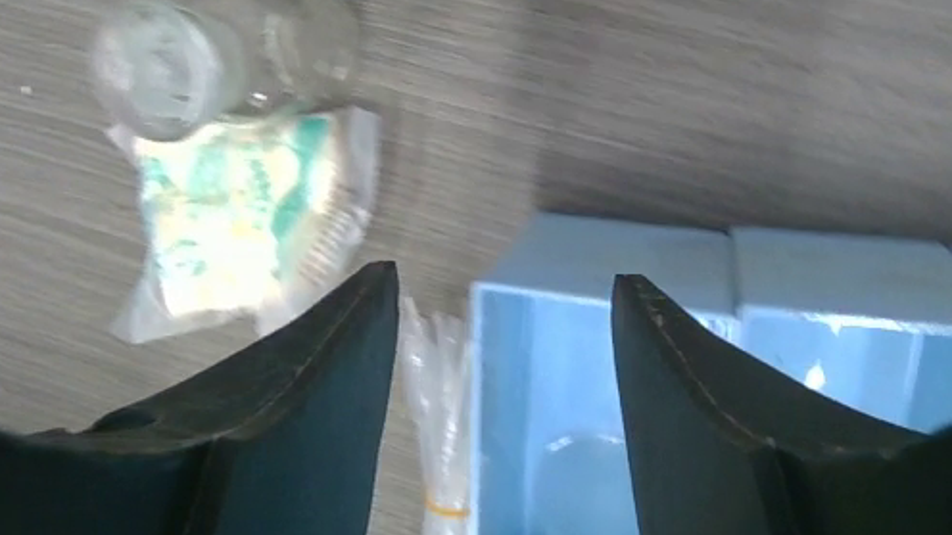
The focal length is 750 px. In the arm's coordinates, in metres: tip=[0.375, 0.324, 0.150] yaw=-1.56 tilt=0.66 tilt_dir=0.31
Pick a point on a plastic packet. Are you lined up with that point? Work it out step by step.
Plastic packet: pixel (254, 206)
Where the gripper would land if lowered vertically: (587, 162)
Error right in the picture ≈ -0.120 m
Error up in the picture ≈ -0.019 m
Picture right, in the arm's axes = (cos(yaw), sin(yaw)) = (cos(-1.56), sin(-1.56)) = (0.011, -1.000)
Picture up, in the arm's axes = (-sin(yaw), cos(yaw)) = (1.000, 0.011)
Move = error right × picture right + error up × picture up = -0.120 × (0.011, -1.000) + (-0.019) × (1.000, 0.011) = (-0.020, 0.120) m
Target = tip + move = (0.375, 0.324) + (-0.020, 0.120) = (0.355, 0.444) m
Length of the move = √((-0.020)² + 0.120²) = 0.122 m
Lined up (within 0.02 m)? 0.122 ≥ 0.02, so no
